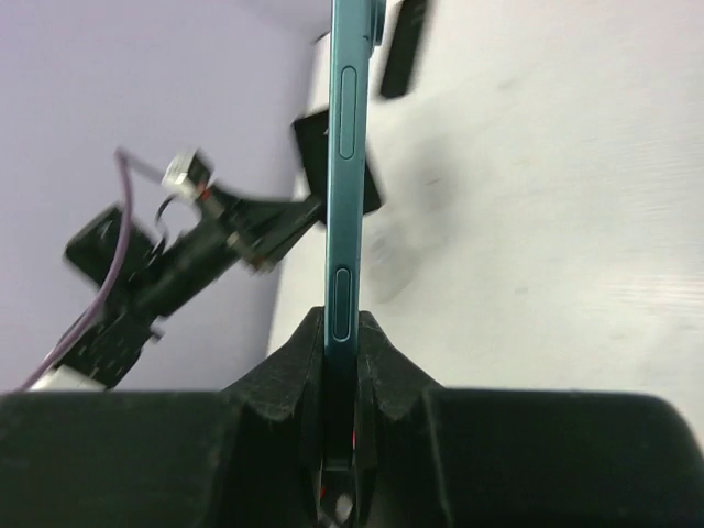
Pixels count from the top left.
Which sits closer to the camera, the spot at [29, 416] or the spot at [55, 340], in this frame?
Closer: the spot at [29, 416]
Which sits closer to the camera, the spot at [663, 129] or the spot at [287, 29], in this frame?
Closer: the spot at [663, 129]
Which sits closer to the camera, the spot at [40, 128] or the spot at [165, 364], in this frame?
Closer: the spot at [40, 128]
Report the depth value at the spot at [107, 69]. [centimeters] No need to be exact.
The camera is 71 centimetres from the spot at [107, 69].
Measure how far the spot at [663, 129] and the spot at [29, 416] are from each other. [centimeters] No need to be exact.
The distance is about 40 centimetres.
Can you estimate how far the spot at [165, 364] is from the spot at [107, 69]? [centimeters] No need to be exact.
Estimated: 51 centimetres.
